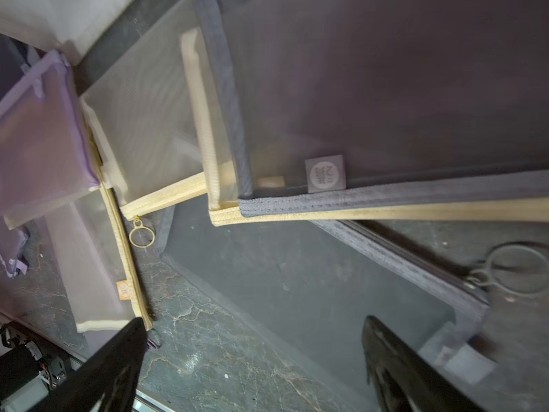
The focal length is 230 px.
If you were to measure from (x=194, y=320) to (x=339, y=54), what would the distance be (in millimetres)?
246

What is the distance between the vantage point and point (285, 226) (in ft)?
0.578

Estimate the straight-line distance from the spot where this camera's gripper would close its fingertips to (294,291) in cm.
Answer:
9.5

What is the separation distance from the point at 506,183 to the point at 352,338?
0.419 feet

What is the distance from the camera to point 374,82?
13.7 cm

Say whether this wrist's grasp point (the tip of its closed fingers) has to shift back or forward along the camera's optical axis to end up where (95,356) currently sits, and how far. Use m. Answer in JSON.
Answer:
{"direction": "back", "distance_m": 0.027}

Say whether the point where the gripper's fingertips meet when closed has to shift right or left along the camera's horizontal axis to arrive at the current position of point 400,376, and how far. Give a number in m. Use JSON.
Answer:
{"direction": "right", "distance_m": 0.049}

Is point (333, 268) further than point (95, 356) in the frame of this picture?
Yes

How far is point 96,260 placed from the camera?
265 mm

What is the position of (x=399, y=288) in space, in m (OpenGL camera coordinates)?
(0.080, -0.050, -0.160)

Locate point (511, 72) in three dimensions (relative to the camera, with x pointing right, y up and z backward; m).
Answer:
(0.110, 0.059, -0.120)

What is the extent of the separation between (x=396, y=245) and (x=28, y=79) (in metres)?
0.352

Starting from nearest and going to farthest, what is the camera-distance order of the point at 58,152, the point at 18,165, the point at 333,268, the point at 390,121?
the point at 390,121 < the point at 333,268 < the point at 58,152 < the point at 18,165

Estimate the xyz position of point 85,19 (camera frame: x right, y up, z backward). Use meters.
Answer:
(-0.165, 0.152, -0.182)

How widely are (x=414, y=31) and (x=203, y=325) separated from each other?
26.6cm

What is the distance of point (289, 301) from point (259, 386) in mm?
97

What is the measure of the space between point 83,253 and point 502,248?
38.8 cm

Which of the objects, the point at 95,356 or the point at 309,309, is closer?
the point at 95,356

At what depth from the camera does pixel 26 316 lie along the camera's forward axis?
0.391 metres

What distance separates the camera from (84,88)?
215mm

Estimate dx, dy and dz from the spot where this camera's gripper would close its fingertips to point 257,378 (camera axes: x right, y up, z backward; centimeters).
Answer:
(-0.8, -10.3, -12.5)

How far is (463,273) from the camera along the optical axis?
0.147 meters

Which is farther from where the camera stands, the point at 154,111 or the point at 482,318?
the point at 154,111

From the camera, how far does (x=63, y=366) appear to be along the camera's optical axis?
1.158 feet

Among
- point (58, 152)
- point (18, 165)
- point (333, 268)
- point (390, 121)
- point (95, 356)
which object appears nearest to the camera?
point (95, 356)

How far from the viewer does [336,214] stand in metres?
0.148

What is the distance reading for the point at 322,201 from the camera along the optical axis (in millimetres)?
140
